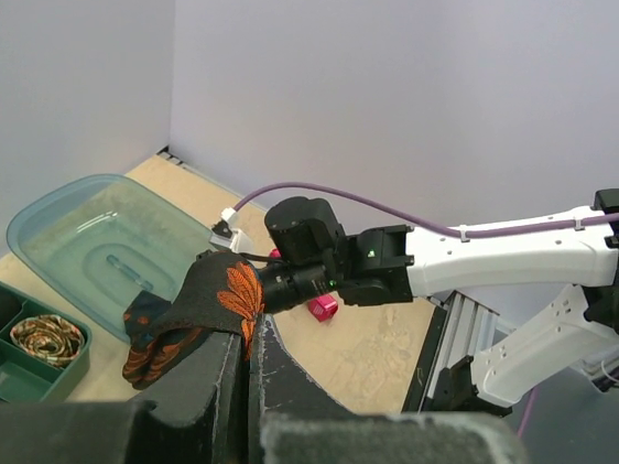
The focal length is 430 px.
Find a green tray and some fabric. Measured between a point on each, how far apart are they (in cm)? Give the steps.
Green tray: at (0, 369), depth ≈ 59.7 cm
Fabric: at (50, 337), depth ≈ 59.9 cm
Difference in the image plane ≈ 8.3 cm
Depth difference = 59.9 - 59.7 = 0.2 cm
Distance = √(difference in the image plane² + depth difference²) = √(8.3² + 0.2²) = 8.3 cm
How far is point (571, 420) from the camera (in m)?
0.743
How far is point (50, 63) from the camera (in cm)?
62.7
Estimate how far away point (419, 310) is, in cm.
85.0
